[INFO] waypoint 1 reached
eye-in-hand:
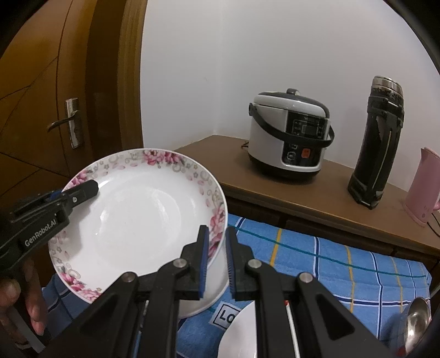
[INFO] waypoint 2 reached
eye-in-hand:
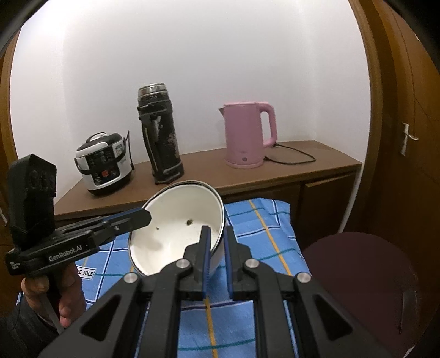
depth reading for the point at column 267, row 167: 57.8 centimeters
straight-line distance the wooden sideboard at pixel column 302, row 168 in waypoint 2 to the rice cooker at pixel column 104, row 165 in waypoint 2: 69.7 centimeters
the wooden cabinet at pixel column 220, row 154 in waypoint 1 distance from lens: 51.9 centimeters
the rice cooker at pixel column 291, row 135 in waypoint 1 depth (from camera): 30.9 centimeters
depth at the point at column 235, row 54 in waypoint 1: 52.8 centimeters
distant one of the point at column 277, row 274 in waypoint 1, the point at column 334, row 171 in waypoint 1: the point at column 334, row 171 in waypoint 1
